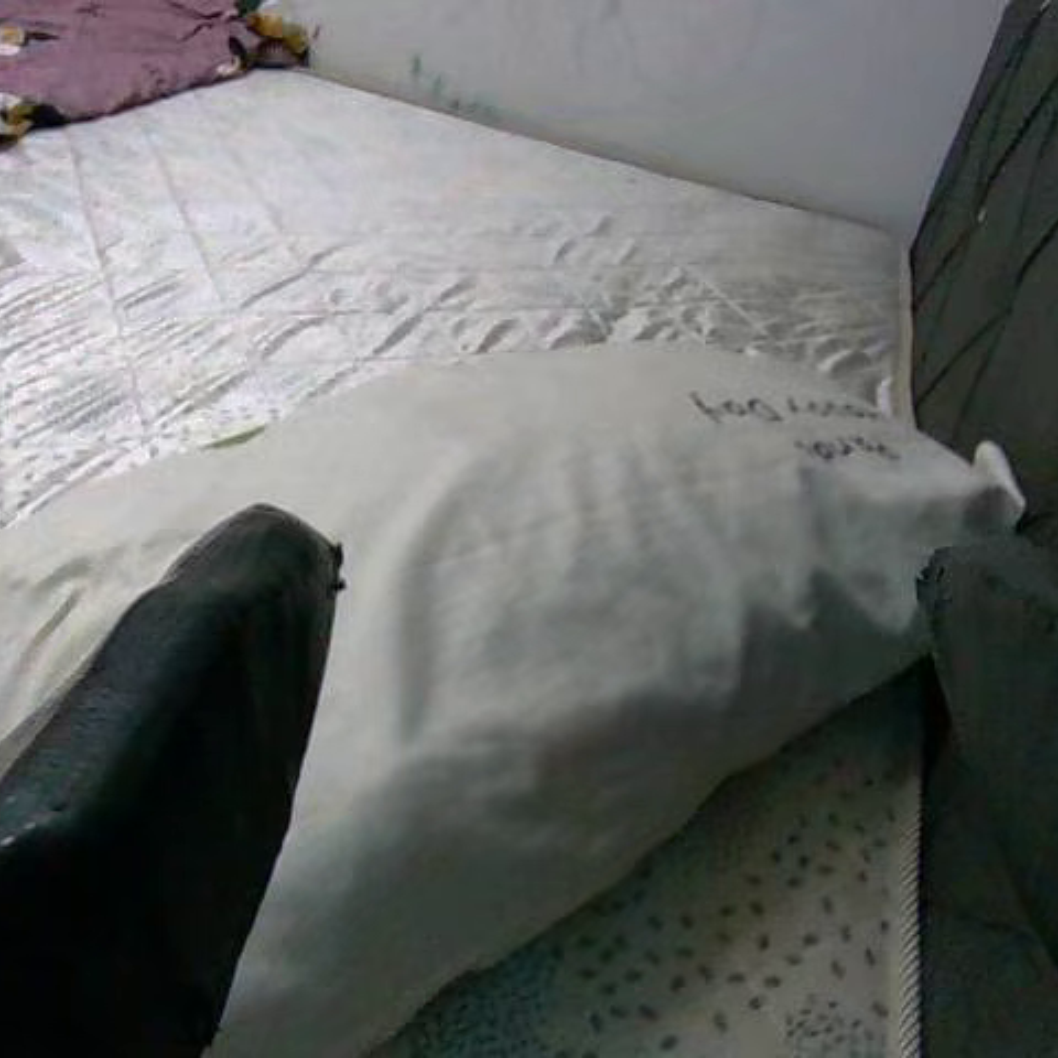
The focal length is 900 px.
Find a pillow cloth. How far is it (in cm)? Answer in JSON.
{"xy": [635, 560], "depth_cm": 41.2}
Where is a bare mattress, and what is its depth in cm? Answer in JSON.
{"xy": [120, 292], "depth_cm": 86.0}
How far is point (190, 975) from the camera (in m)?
0.07
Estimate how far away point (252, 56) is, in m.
1.50
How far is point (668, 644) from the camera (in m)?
0.40
